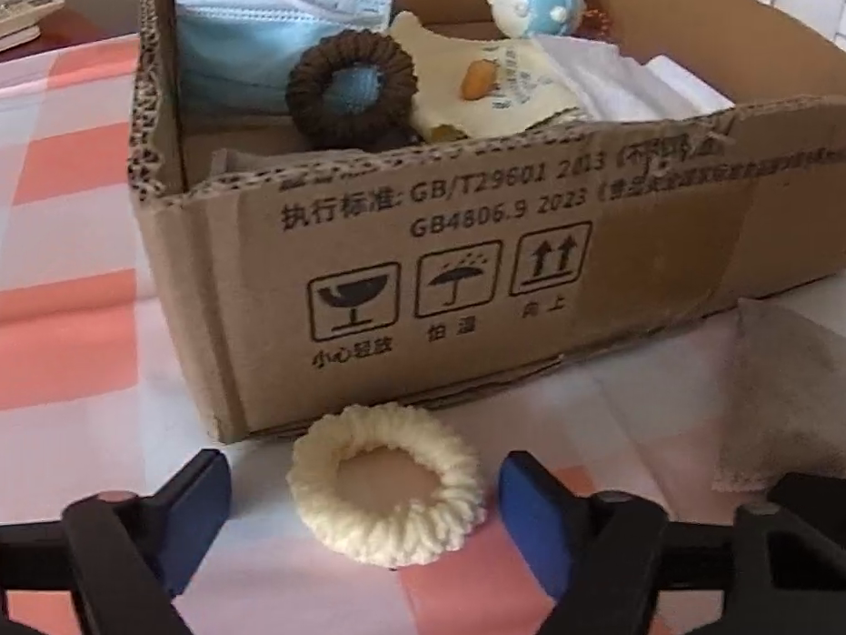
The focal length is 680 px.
Which half, top or bottom, does the blue face mask occupy after the frame is given a three-quarter turn anticlockwise?
[1] bottom
[2] top
2
Sharing only one half of the picture, left or right, which half would mostly leave out the blue face mask?
[1] left
[2] right
2
Does `assert z(the blue face mask) <= z(the cream scrunchie)` pass, with z the distance along the camera's optical axis?
[1] no
[2] yes
1
